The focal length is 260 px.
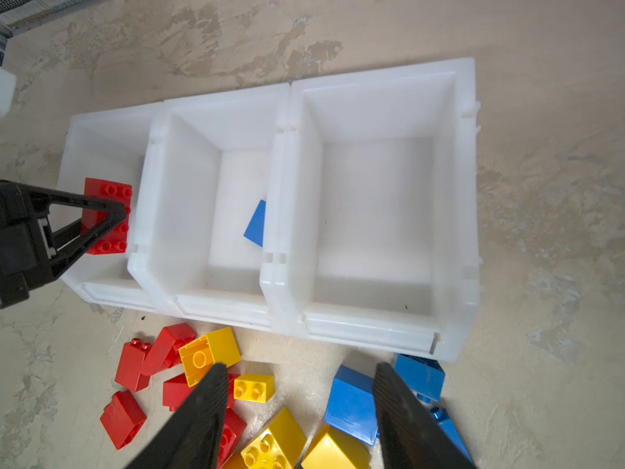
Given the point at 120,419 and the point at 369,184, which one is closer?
the point at 369,184

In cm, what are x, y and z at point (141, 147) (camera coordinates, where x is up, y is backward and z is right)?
(9.4, -29.4, -19.7)

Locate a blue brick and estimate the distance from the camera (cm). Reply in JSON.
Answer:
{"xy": [350, 401], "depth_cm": 20.0}

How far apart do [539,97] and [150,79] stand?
440 mm

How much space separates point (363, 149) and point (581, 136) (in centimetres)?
16.5

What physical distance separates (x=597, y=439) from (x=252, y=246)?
11.49 inches

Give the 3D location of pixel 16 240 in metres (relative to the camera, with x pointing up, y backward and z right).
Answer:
(-0.003, -0.155, -0.183)

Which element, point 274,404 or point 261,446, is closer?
point 261,446

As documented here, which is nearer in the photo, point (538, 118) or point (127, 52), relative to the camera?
point (538, 118)

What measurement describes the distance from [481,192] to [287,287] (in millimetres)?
177

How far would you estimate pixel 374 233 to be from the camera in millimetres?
240

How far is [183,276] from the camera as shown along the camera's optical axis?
249mm

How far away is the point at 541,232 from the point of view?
0.691 feet

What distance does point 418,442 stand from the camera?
0.211ft

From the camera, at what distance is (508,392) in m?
0.203

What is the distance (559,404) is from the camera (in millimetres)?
194

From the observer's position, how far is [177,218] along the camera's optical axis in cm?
24.0

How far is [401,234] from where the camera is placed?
23.4 centimetres
